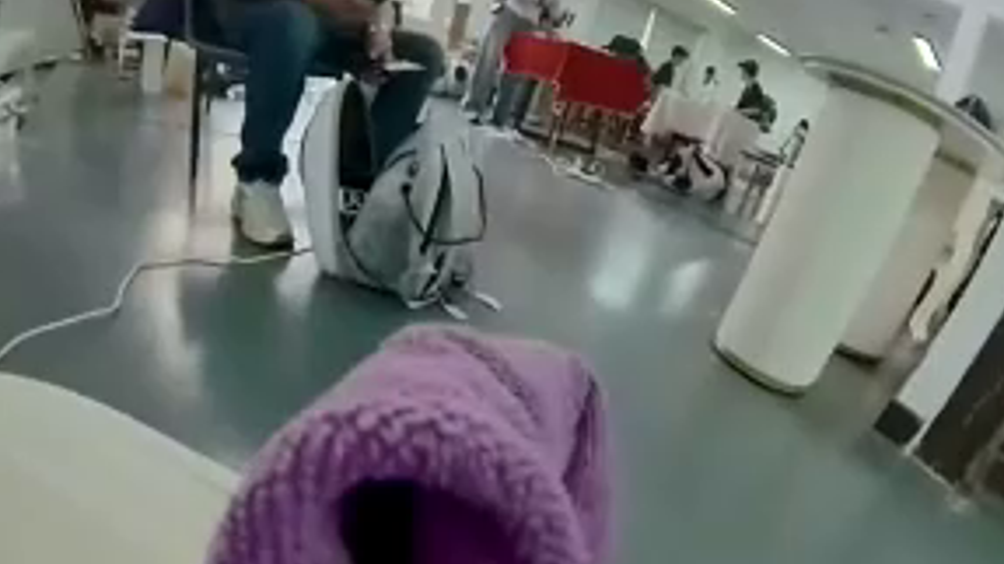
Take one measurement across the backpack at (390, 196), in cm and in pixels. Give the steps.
Actual size ≈ 43.6 cm
Edge pixels: (302, 162), (484, 234)
Size in the image = √((484 - 302)² + (234 - 162)²) = 196 px
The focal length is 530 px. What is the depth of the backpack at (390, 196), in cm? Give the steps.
Depth = focal length × actual size / size in the image = 530 × 43.6 / 196 = 117.9 cm
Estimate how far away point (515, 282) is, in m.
1.436
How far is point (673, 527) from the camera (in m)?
0.758
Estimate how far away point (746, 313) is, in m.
1.250
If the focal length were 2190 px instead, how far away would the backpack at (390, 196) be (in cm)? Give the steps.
Depth = focal length × actual size / size in the image = 2190 × 43.6 / 196 = 487.2 cm
